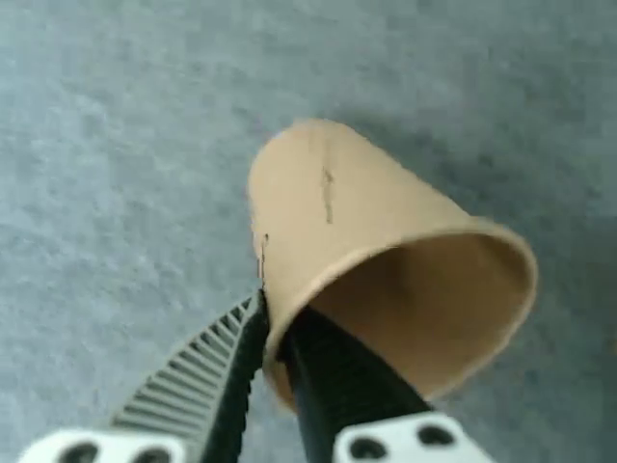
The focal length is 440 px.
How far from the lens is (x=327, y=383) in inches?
3.54

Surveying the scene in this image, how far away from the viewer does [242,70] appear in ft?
0.56

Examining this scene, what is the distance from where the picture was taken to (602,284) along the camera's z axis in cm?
17.4

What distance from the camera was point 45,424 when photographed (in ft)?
0.65

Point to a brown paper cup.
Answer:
(386,261)

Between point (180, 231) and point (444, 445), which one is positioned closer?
point (444, 445)

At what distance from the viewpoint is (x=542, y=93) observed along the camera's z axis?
16.4 cm

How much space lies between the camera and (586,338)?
179 mm

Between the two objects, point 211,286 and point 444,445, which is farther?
point 211,286

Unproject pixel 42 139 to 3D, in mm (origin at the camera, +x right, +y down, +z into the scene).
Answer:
(-103, -36, 177)

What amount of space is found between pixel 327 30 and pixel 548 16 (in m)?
0.08

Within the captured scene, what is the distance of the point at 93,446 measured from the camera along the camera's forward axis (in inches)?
2.76

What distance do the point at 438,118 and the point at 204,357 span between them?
0.12 metres

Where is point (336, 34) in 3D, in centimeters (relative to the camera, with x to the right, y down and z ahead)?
(1.4, -7.2, 16.3)

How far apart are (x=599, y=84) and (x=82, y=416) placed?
0.25m

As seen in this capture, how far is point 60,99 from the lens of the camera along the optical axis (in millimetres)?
174

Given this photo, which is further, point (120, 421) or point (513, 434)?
point (513, 434)

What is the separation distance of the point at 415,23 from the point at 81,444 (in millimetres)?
163
